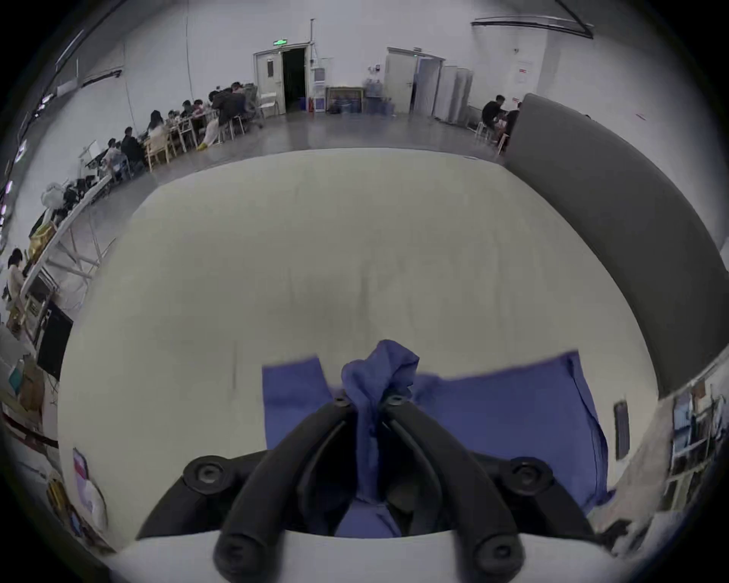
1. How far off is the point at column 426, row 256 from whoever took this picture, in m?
About 0.436 metres from the camera.
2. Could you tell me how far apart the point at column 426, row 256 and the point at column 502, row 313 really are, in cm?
It's about 19.5 centimetres.
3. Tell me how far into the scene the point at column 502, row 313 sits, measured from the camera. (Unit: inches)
The point at column 502, row 313 sits about 14.2 inches away.
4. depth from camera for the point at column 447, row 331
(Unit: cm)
Its depth is about 33.6 centimetres.
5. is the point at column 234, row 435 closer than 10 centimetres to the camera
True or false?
false
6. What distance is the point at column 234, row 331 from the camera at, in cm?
Around 31.2 centimetres.
